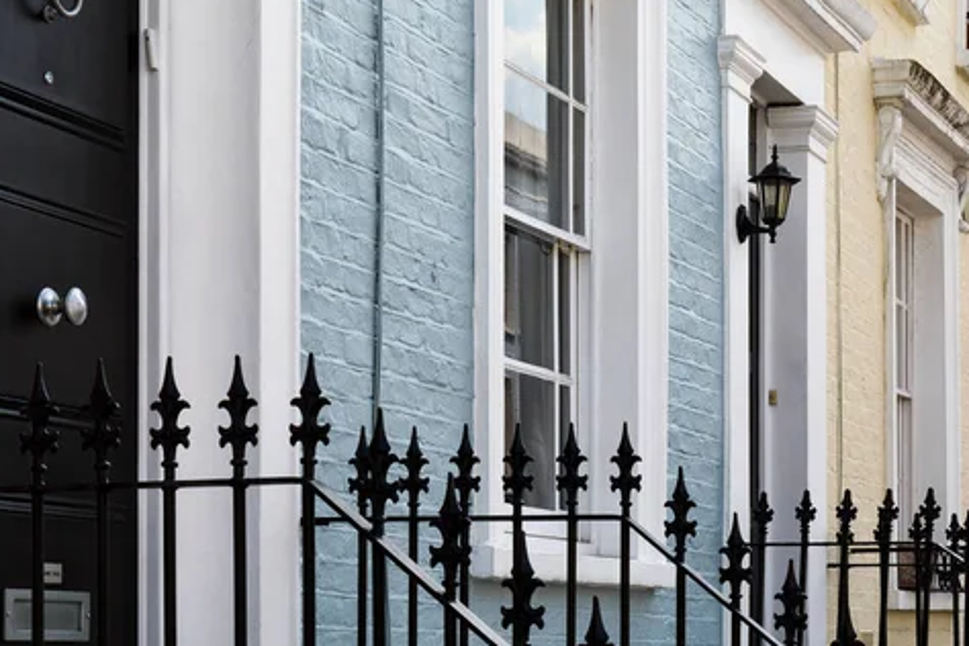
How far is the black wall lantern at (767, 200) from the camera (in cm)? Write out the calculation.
Endpoints: (777, 146), (740, 243)
True span ≈ 40.8 cm
Apparent span = √((777 − 740)² + (243 − 146)²) = 104 px
Focal length ≈ 2460 px
Distance from the camera = focal length × true span ÷ apparent span = 2460 × 40.8 ÷ 104 = 965.1 cm
